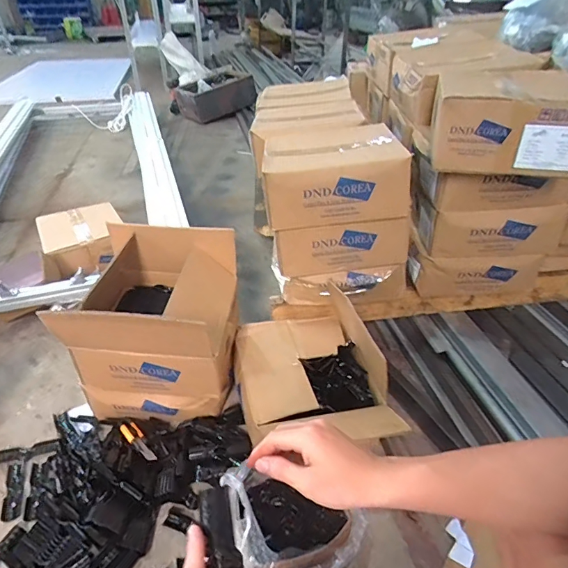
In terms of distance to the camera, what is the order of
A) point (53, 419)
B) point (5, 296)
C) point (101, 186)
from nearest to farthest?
point (53, 419) → point (5, 296) → point (101, 186)

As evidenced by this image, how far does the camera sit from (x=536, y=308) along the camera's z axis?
47.79 inches

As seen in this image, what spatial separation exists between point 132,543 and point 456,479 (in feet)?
2.179

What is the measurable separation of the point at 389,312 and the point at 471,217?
347 mm

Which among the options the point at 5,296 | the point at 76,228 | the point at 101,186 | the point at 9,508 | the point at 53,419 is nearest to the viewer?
the point at 9,508

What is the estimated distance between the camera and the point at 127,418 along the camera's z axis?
0.976 metres

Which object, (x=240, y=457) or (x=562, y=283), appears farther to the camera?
(x=562, y=283)

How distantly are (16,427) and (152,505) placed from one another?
1.426ft

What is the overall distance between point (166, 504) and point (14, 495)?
320 mm

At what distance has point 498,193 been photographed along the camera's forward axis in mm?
935

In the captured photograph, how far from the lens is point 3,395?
1079mm

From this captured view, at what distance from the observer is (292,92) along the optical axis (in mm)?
1472

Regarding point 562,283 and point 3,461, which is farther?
point 562,283

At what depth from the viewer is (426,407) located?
99.5 cm

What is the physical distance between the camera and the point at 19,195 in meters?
2.028

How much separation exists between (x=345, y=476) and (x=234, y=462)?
548 mm

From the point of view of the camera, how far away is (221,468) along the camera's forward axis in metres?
0.893

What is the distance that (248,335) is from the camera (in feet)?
3.451

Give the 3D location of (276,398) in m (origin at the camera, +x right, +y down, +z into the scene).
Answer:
(-0.015, 0.241, 0.884)

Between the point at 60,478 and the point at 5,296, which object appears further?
the point at 5,296

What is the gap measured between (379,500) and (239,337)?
69.4cm

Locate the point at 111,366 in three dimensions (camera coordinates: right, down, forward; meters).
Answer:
(-0.362, 0.172, 0.879)

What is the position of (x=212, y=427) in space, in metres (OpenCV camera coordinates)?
(-0.163, 0.326, 0.960)
